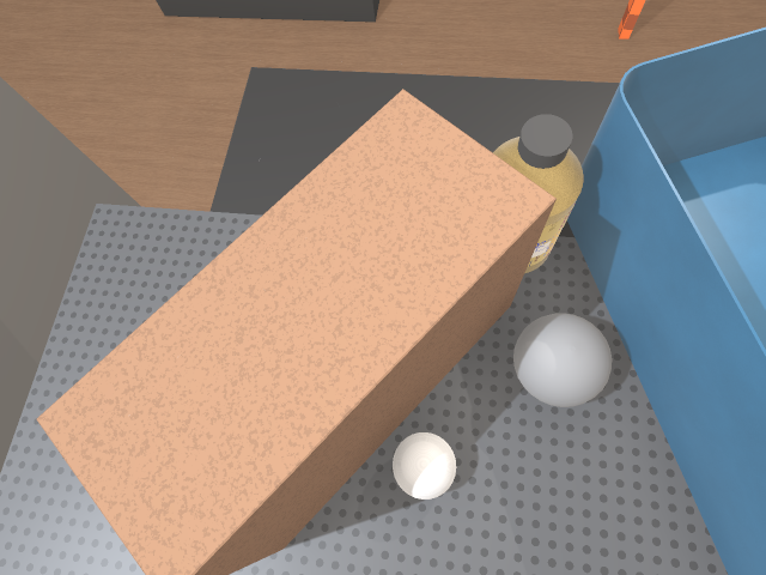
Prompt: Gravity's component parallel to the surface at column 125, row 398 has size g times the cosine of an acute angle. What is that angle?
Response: 90 deg

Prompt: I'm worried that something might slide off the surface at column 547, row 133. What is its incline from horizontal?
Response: 0 deg

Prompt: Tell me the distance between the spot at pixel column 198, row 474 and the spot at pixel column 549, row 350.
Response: 229 millimetres

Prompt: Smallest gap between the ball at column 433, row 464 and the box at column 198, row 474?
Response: 12 millimetres

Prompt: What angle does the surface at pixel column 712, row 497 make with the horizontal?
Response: 90 deg

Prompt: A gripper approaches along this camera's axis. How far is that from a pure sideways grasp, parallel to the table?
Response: 69 deg

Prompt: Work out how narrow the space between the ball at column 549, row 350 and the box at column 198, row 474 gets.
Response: 23 millimetres

